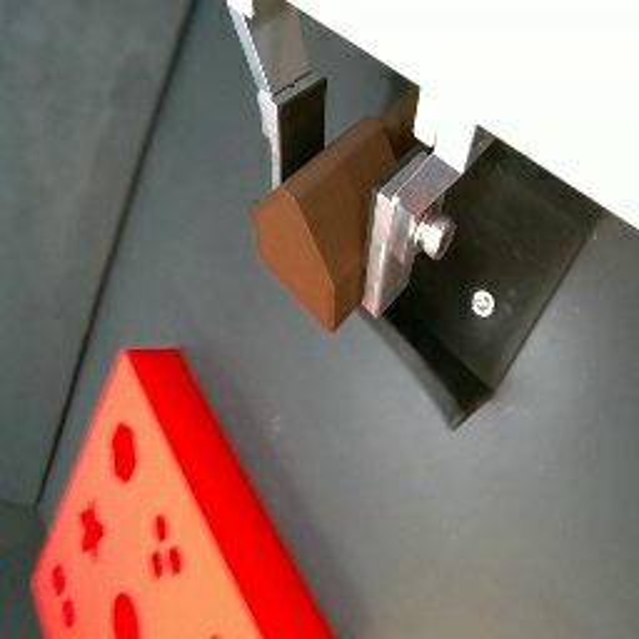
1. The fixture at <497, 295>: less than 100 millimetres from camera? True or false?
false
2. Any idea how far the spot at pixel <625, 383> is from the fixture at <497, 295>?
roughly 59 millimetres
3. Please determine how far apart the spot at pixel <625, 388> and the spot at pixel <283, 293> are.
roughly 194 millimetres
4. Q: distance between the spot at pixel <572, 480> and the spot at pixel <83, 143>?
roughly 410 millimetres
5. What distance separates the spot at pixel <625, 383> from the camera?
roughly 171 millimetres
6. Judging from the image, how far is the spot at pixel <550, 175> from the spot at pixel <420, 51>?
roughly 134 millimetres
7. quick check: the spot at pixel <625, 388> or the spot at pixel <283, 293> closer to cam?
the spot at pixel <625, 388>
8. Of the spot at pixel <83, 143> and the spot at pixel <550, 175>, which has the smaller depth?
the spot at pixel <550, 175>
